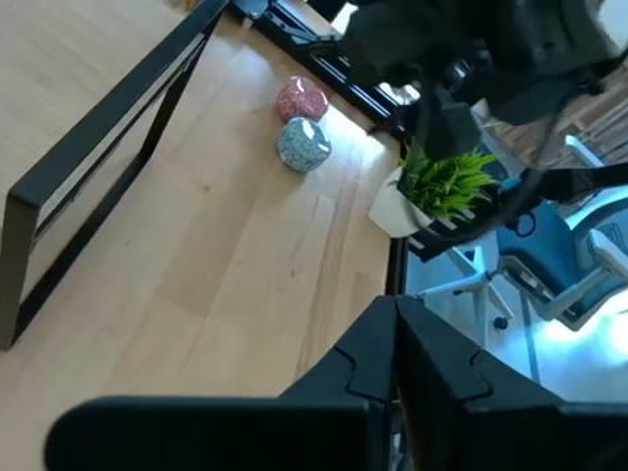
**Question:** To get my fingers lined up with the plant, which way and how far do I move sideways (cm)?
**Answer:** right by 9.7 cm

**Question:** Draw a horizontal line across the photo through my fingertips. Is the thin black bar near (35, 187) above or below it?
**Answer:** above

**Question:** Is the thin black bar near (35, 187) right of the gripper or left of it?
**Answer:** left

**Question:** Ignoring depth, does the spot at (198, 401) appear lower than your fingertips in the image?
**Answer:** yes

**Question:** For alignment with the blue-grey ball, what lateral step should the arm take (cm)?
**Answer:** left by 6.9 cm

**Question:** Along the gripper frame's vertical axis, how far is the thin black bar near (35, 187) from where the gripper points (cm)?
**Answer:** up by 2.1 cm

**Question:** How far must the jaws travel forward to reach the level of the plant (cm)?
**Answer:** roughly 37.8 cm

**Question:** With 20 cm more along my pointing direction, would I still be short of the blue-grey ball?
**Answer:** yes

